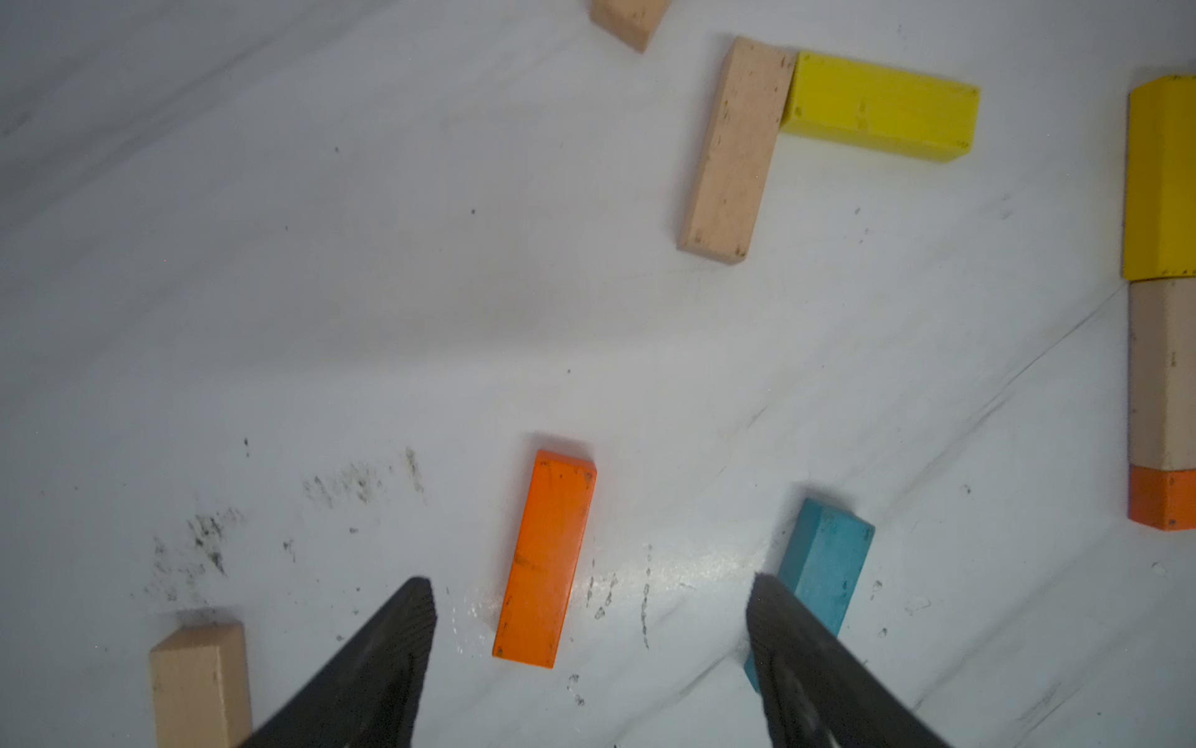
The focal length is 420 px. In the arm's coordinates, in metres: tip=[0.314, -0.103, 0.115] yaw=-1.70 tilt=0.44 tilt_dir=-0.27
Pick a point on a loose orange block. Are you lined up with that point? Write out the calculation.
Loose orange block: at (547, 556)
Going straight down, the gripper lands at: (579, 477)
Gap right in the image ≈ -0.015 m
Gap up in the image ≈ -0.034 m
Image right, in the arm's axes = (cos(yaw), sin(yaw)) = (cos(-1.70), sin(-1.70)) = (-0.129, -0.992)
Image up, in the arm's axes = (-sin(yaw), cos(yaw)) = (0.992, -0.129)
Move = gap right × image right + gap up × image up = -0.015 × (-0.129, -0.992) + (-0.034) × (0.992, -0.129) = (-0.032, 0.019) m
Target = tip + move = (0.314, -0.103) + (-0.032, 0.019) = (0.282, -0.084) m
Distance to move = √((-0.032)² + 0.019²) = 0.037 m
Lined up (within 0.02 m)? 0.037 ≥ 0.02, so no
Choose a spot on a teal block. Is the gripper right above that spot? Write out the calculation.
Teal block: at (826, 569)
Going straight down, the gripper lands at: (579, 477)
Gap right in the image ≈ 0.116 m
Gap up in the image ≈ -0.043 m
Image right, in the arm's axes = (cos(yaw), sin(yaw)) = (cos(-1.70), sin(-1.70)) = (-0.129, -0.992)
Image up, in the arm's axes = (-sin(yaw), cos(yaw)) = (0.992, -0.129)
Move = gap right × image right + gap up × image up = 0.116 × (-0.129, -0.992) + (-0.043) × (0.992, -0.129) = (-0.058, -0.110) m
Target = tip + move = (0.314, -0.103) + (-0.058, -0.110) = (0.256, -0.213) m
Distance to move = √((-0.058)² + (-0.110)²) = 0.124 m
Lined up (within 0.02 m)? 0.124 ≥ 0.02, so no
